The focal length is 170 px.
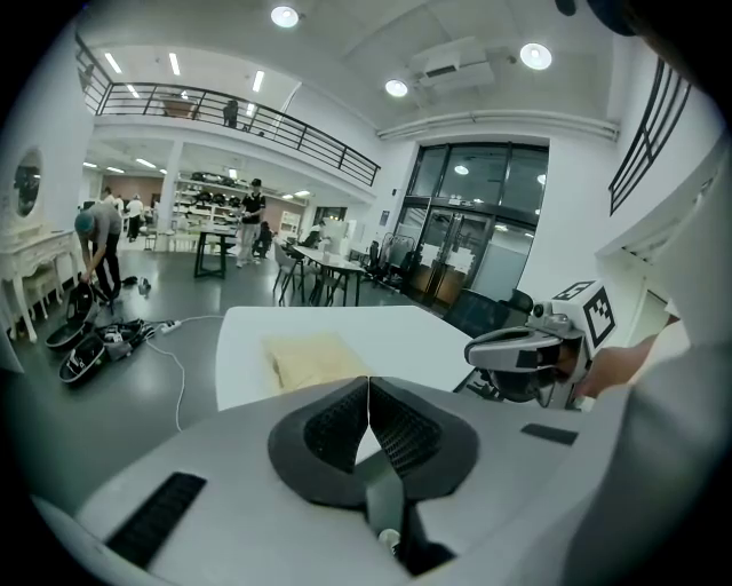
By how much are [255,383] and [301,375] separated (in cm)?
10.5

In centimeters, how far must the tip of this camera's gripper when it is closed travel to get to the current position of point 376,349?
50.9

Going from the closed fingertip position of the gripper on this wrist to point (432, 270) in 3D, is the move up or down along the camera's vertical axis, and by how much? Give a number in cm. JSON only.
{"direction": "up", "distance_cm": 60.2}

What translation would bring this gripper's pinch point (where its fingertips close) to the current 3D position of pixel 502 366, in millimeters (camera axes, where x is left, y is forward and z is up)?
(-130, 34, -23)

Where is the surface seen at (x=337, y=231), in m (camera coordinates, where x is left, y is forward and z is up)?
(1.042, 5.786, 2.103)

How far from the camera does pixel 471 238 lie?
11.558 ft

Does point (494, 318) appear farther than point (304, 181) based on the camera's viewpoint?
No

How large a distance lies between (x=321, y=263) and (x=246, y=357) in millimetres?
1595

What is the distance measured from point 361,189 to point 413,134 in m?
2.31

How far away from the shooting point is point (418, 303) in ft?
14.41

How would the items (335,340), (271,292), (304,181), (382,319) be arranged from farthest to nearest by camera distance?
1. (304,181)
2. (271,292)
3. (382,319)
4. (335,340)

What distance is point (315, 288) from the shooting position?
258.8 cm

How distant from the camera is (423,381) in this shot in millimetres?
494

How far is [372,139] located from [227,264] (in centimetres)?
559.0

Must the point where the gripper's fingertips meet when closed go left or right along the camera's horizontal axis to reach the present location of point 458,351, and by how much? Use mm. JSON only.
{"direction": "right", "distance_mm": 424}

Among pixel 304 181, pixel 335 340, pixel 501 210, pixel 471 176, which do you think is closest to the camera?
pixel 335 340

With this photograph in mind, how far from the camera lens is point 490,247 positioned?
129.93 inches

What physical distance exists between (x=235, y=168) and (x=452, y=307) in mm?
6376

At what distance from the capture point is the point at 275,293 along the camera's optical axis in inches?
97.29

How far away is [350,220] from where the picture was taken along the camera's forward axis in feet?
20.00

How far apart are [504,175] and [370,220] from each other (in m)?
3.98

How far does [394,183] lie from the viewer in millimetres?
4730

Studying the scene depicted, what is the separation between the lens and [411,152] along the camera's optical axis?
4.28 metres

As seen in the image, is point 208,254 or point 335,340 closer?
point 335,340

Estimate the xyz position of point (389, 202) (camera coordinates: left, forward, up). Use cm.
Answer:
(-64.7, 486.0, 272.6)

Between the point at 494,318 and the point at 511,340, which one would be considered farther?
the point at 494,318

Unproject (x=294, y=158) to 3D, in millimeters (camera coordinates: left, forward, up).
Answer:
(1790, 3418, 3265)
